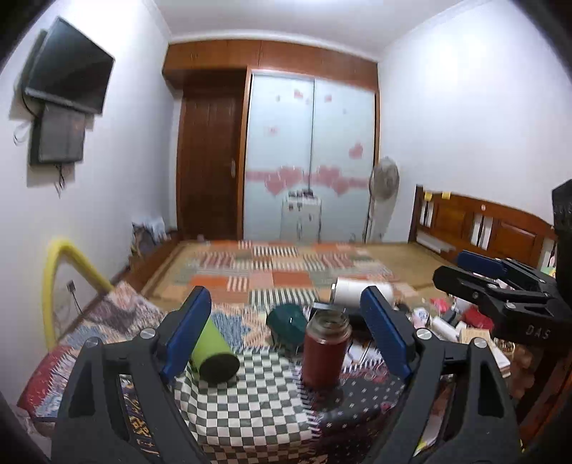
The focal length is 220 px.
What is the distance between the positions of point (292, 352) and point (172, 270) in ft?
2.980

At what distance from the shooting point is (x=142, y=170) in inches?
70.81

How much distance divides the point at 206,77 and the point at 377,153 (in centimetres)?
226.4

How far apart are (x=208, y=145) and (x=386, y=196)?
223.5 centimetres

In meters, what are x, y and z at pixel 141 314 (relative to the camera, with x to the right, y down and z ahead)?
(-0.435, 0.257, 0.519)

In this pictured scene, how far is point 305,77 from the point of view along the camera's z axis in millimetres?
2009

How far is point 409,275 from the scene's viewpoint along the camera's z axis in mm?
1117

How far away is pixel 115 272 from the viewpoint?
133.0 cm

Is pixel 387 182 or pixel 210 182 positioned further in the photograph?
pixel 210 182

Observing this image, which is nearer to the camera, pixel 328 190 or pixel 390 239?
pixel 390 239

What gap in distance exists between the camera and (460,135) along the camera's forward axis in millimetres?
1124

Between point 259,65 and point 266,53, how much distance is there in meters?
0.193

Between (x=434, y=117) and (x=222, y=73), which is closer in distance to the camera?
(x=434, y=117)

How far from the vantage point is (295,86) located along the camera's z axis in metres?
2.052

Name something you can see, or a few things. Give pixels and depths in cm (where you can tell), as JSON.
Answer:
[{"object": "red steel cup", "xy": [324, 352], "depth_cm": 24.2}, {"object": "yellow hoop", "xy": [61, 271]}, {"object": "patchwork mat", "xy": [279, 271], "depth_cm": 112.2}, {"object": "teal cup", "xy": [288, 323], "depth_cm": 35.0}, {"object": "checked cloth", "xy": [257, 403], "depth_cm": 23.3}, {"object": "green cup", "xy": [213, 353], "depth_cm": 25.6}]

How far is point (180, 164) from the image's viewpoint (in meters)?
2.613

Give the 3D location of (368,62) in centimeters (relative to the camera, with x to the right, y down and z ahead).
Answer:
(103.3, -210.1, 202.7)

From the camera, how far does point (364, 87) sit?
6.931ft
